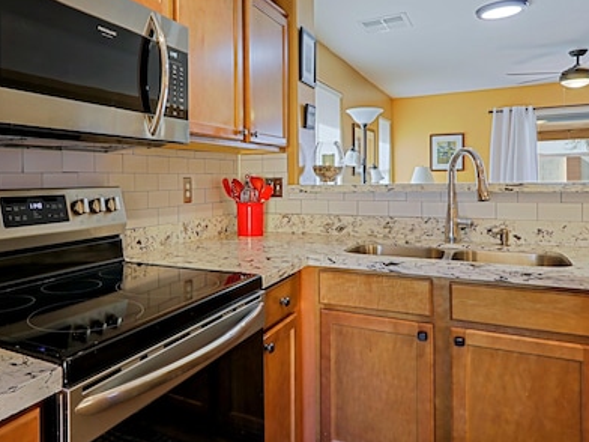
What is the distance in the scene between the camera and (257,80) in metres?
2.12

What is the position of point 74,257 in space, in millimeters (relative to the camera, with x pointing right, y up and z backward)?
(-712, -119, -1460)

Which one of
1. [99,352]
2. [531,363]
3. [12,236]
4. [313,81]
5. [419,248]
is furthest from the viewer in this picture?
[313,81]

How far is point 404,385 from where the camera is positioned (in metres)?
1.74

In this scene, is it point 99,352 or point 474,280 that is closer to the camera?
point 99,352

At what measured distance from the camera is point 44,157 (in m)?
1.42

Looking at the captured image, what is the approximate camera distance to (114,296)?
1.20 metres

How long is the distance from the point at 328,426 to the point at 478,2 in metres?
2.76

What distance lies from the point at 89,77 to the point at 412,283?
1223 mm

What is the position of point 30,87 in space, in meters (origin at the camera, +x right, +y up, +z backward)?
(-0.58, 0.29, -0.96)

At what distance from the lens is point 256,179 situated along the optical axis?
2372mm

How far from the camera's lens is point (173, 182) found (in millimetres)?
2036

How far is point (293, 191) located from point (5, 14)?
5.59ft

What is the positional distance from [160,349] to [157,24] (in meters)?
0.92

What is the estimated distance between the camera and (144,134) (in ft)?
4.25

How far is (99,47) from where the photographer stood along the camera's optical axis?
3.76ft

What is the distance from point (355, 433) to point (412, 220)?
3.13 ft

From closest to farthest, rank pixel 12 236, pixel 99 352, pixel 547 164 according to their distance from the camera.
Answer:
1. pixel 99 352
2. pixel 12 236
3. pixel 547 164

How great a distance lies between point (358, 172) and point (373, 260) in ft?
12.6

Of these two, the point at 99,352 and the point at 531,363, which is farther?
the point at 531,363

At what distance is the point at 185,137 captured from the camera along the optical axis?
148 cm

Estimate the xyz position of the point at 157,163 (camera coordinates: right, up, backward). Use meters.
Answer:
(-0.58, 0.24, -1.93)
